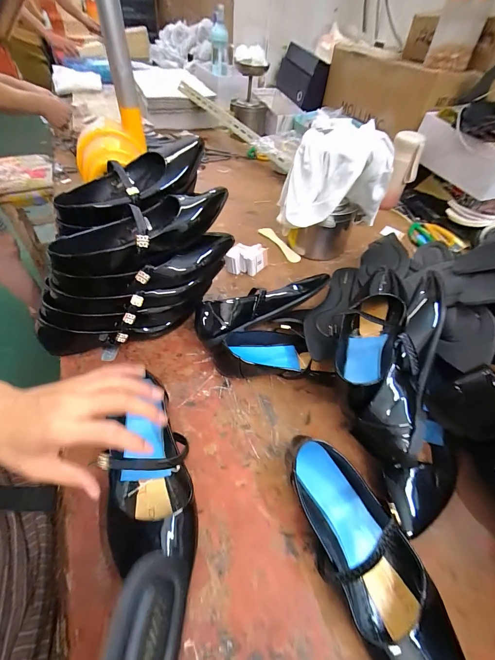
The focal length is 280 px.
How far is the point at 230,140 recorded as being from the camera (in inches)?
42.34

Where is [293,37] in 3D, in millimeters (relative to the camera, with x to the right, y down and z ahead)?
(200, -1271, 1234)

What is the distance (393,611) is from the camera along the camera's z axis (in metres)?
0.265

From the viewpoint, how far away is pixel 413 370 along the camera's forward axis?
30.6cm

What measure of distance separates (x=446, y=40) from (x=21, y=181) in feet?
5.119

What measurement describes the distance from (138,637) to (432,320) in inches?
15.00

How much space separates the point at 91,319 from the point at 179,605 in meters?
0.333

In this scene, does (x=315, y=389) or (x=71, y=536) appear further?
(x=315, y=389)

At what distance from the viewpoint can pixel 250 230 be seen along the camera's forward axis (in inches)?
27.61

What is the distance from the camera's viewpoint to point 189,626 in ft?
0.835

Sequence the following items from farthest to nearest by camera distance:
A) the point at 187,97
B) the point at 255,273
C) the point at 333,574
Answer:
the point at 187,97 → the point at 255,273 → the point at 333,574

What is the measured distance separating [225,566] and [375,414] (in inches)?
8.50

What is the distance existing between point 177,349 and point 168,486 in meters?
0.197

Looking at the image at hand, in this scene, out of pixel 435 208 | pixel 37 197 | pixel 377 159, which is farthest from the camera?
pixel 37 197

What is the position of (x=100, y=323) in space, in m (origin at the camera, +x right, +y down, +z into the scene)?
(-0.207, -0.009, 0.400)

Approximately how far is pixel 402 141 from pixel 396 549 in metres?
0.812

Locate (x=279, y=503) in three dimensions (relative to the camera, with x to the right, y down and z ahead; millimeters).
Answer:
(36, 196, 320)

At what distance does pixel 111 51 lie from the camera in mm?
462

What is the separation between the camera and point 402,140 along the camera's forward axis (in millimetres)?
682

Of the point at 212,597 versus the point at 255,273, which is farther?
the point at 255,273

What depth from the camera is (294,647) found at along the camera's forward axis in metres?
0.249

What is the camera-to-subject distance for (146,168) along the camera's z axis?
0.448 metres

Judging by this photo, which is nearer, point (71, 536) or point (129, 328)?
point (71, 536)
